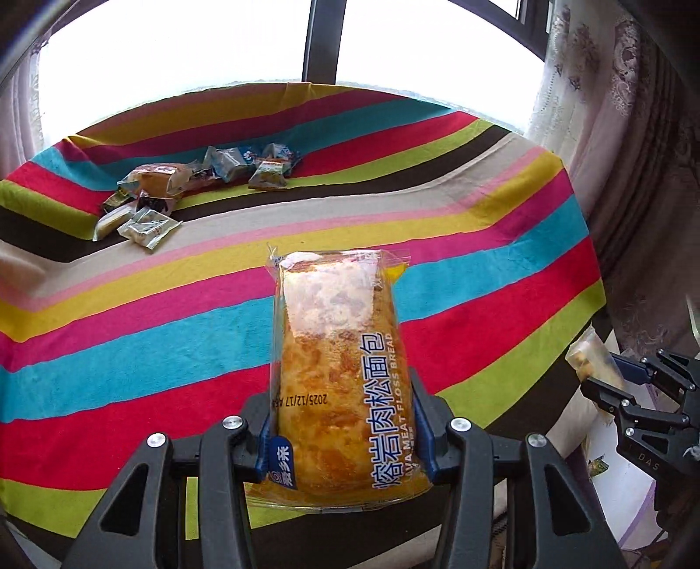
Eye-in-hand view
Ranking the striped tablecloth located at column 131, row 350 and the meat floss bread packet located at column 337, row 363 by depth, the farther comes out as the striped tablecloth.
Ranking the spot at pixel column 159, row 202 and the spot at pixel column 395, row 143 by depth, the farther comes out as the spot at pixel column 395, row 143.
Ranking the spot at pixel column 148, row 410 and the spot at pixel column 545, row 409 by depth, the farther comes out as the spot at pixel column 545, row 409.
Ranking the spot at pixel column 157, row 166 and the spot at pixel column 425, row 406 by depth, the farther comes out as the spot at pixel column 157, row 166.
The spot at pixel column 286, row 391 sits 9 centimetres from the camera.
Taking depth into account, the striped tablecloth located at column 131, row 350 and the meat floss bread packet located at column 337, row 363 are 19 centimetres apart.
